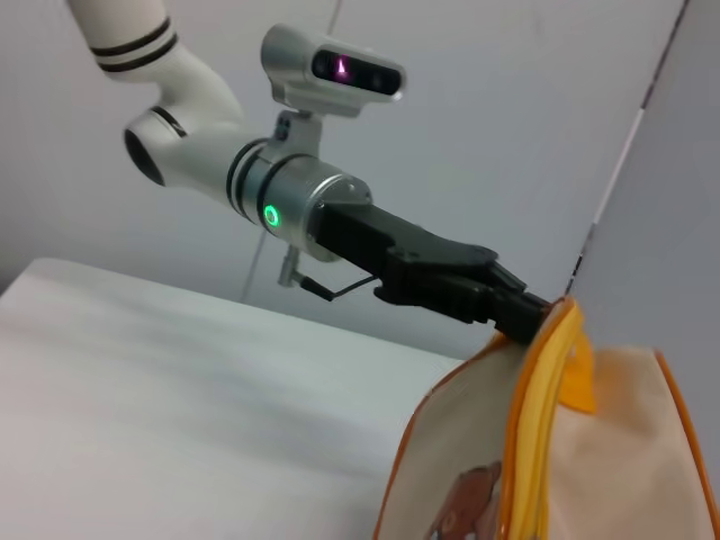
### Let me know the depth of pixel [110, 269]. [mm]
It's roughly 797 millimetres from the lens.

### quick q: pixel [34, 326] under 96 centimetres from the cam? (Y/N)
Y

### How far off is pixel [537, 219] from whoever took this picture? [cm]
That's 92.6 centimetres.

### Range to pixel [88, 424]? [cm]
Maybe 48.2 centimetres.

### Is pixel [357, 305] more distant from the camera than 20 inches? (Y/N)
Y

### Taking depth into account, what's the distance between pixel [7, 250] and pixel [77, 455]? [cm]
~40.2 centimetres

